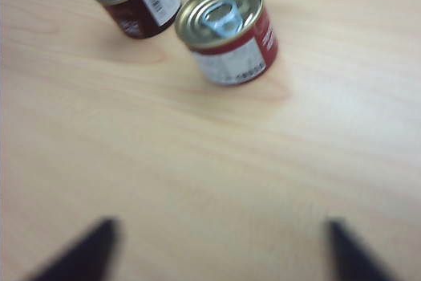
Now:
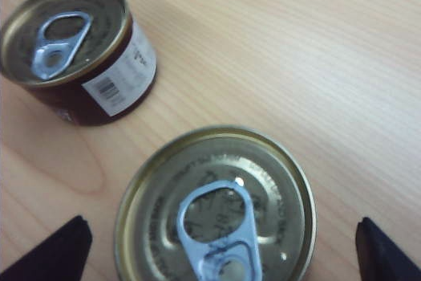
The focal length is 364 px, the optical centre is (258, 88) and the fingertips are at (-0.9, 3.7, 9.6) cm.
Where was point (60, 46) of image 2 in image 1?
out of view
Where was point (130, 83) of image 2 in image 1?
[167, 3]
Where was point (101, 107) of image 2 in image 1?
[154, 18]
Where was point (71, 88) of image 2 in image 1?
[138, 3]
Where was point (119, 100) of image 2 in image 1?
[163, 14]
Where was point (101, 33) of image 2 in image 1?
out of view
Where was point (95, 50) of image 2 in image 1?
out of view
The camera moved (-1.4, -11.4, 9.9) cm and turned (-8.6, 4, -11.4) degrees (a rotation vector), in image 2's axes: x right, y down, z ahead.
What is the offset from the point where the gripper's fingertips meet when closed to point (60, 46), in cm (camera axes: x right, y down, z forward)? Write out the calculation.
In image 1: out of view, so can't triangulate
Depth by eye ≈ 14.3 cm
Right of the camera = (x − centre x) × depth ÷ focal length = (60 − 258) × 14.3 ÷ 364 = -7.8 cm
Down from the camera = (y − centre y) × depth ÷ focal length = (46 − 88) × 14.3 ÷ 364 = -1.7 cm
From the fingertips = (right, down, depth) − fingertips = (-7.8, -1.7, 14.3) − (-0.9, 3.7, 9.6) = (-6.9, -5.4, 4.7) cm
If I closed now, would that point be between the fingertips? no
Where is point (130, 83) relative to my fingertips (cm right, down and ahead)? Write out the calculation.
In image 1: (167, 3)
Lens distortion: small
Corrected for the turn = (167, 3) rotated by (8.6, -4, 11.4) degrees = (160, -80)
Parallax in y = -80 − 83 = -163 px
Pixels from centre = -80 − 88 = -168 px
Depth = (focal length × move down − pixels from centre × move ahead) ÷ parallax = (364 × (-11.4) − (-168) × 9.9) ÷ (-163) = (-4149.6 − (-1663.2)) ÷ (-163) = -2486.4 ÷ (-163) = 15.3 cm
Right of the camera = (x − centre x) × depth ÷ focal length = (130 − 258) × 15.3 ÷ 364 = -5.4 cm
Down from the camera = (y − centre y) × depth ÷ focal length = (83 − 88) × 15.3 ÷ 364 = -0.2 cm
From the fingertips = (right, down, depth) − fingertips = (-5.4, -0.2, 15.3) − (-0.9, 3.7, 9.6) = (-4.5, -3.9, 5.7) cm
If I closed now, would that point be between the fingertips? no
